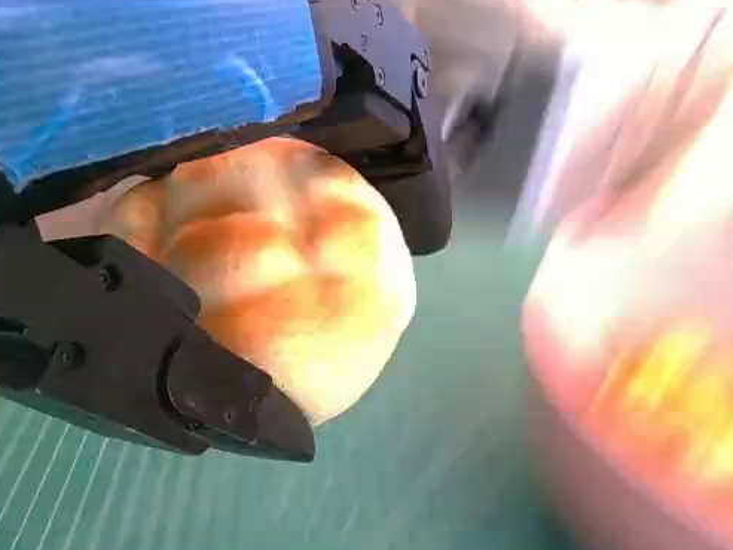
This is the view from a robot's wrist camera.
What distance separates pixel (451, 369) from the camera? I need it in mm. Leave out the unit.
Answer: 357
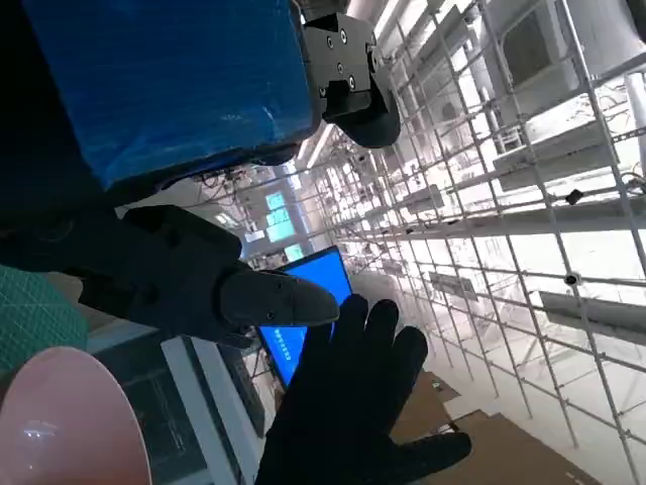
What distance separates pixel (33, 288) from the camera? I need it in mm. Leave out the unit.
Answer: 483
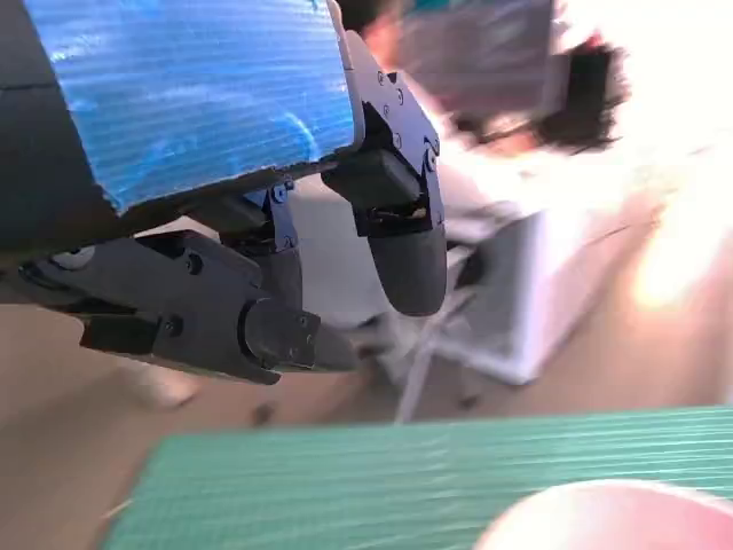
What distance separates pixel (299, 468) from the camera? I need it in mm. Leave out the unit.
Answer: 400
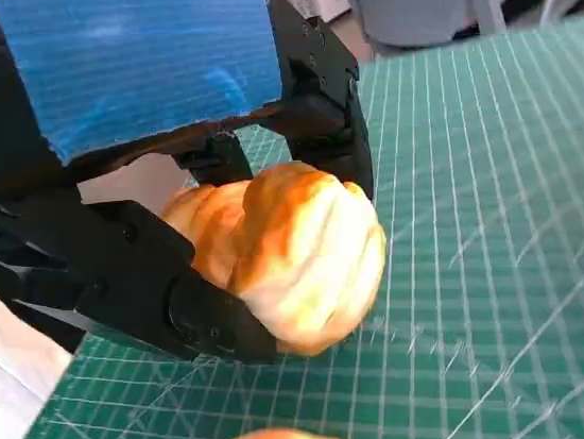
What distance separates pixel (58, 121) from the camera? I need it in mm. Leave out the unit.
Answer: 54
